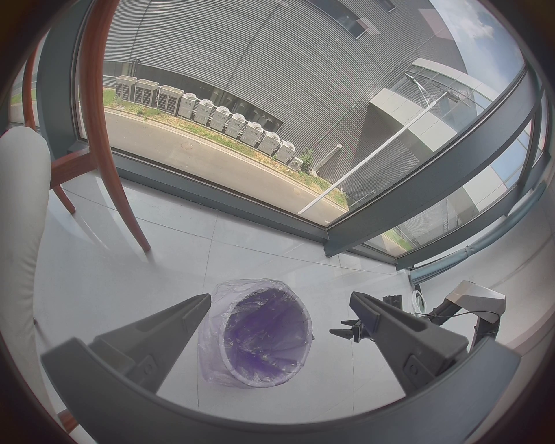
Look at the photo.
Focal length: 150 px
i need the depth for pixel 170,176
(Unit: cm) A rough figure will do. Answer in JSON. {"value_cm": 49}
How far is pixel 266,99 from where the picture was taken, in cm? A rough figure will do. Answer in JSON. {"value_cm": 35}
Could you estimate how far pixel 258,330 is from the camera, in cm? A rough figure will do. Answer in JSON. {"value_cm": 37}
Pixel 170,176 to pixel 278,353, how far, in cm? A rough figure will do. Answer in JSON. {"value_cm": 68}
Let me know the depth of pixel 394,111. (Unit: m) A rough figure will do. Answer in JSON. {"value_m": 0.35}
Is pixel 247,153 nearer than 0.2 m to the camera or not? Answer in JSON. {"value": false}
